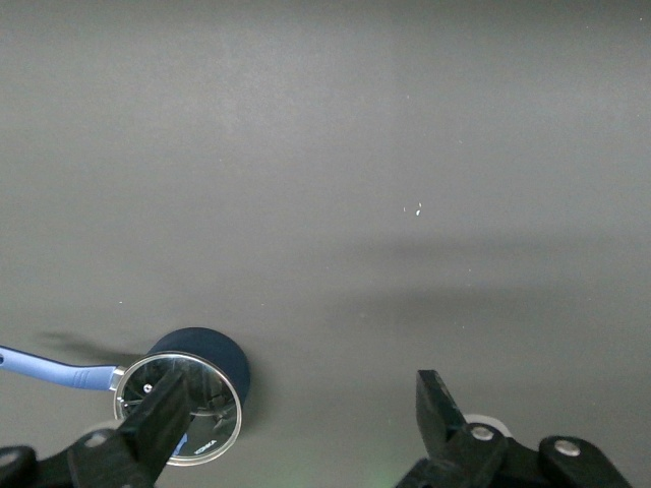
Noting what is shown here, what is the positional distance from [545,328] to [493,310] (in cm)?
8.3

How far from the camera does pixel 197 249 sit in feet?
1.813

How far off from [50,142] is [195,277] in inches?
10.25

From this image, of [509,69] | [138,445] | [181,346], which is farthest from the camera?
[181,346]

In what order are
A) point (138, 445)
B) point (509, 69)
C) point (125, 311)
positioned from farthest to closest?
point (125, 311)
point (509, 69)
point (138, 445)

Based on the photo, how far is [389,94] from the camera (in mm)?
495

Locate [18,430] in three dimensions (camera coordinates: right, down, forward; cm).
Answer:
(-50.2, 29.5, 63.5)

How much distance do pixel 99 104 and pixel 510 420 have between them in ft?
2.441

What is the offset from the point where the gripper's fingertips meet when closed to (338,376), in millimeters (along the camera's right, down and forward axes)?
(25, 132, 433)

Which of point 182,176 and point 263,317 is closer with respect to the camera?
point 182,176

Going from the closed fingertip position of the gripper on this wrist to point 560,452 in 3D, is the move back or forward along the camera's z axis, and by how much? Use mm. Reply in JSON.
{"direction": "back", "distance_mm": 69}

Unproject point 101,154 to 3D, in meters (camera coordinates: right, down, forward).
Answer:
(-0.304, -0.126, 0.523)

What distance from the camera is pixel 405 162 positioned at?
1.690 ft

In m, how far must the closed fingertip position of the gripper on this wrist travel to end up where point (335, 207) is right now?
0.387

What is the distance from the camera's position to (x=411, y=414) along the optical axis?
2.001 feet

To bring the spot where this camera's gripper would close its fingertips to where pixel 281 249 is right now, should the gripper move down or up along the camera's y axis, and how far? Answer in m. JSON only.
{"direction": "up", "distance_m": 0.061}

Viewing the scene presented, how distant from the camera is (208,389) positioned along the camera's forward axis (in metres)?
0.555

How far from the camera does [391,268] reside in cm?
55.2

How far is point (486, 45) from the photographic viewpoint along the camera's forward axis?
47.8 centimetres

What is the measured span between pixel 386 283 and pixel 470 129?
0.232 m

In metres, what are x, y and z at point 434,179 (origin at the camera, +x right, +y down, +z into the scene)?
(0.140, -0.091, 0.520)

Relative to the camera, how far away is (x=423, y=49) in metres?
0.481

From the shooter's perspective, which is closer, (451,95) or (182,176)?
(451,95)

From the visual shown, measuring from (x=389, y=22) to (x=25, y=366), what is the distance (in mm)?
636

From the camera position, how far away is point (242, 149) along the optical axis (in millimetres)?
517

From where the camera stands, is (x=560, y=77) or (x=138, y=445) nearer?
(x=138, y=445)
